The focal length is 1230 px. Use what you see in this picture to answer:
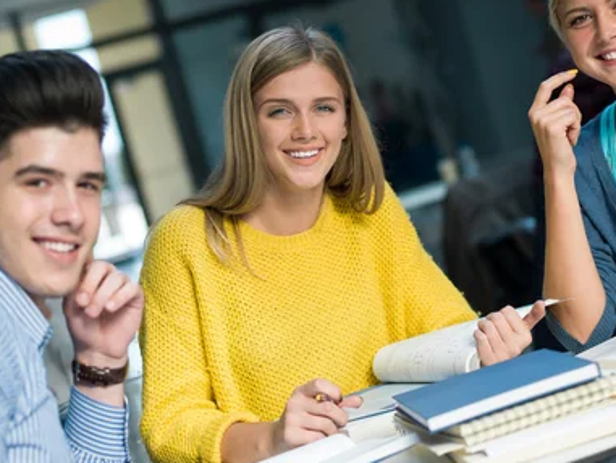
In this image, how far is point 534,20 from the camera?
11172 mm

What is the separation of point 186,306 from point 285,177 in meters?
0.31

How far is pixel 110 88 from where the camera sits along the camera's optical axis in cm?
1199

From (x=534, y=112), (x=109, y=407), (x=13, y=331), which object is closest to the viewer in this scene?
(x=13, y=331)

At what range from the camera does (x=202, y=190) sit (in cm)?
241

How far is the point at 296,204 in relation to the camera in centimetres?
240

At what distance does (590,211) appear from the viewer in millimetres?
2266

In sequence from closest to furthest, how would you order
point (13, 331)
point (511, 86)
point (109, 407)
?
point (13, 331), point (109, 407), point (511, 86)

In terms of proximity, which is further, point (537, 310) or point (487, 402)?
point (537, 310)

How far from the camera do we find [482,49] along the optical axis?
11.2m

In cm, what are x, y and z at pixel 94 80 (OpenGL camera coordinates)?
(-27, 19, -153)

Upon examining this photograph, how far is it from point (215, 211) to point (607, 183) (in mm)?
739

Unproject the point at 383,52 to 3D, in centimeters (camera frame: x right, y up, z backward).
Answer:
(74, 175, -1198)

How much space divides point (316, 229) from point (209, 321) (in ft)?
1.04

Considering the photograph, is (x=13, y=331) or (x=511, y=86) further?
(x=511, y=86)

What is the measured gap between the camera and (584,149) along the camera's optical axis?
7.66ft

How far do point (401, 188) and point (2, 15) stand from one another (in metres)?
4.26

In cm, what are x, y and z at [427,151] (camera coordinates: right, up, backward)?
(117, 78, -1199)

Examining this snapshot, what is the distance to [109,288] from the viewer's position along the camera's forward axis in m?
1.72

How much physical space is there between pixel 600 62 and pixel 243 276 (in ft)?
2.52

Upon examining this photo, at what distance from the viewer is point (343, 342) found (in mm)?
2328

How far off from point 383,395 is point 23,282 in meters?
0.84

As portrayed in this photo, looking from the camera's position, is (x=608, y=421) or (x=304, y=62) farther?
(x=304, y=62)
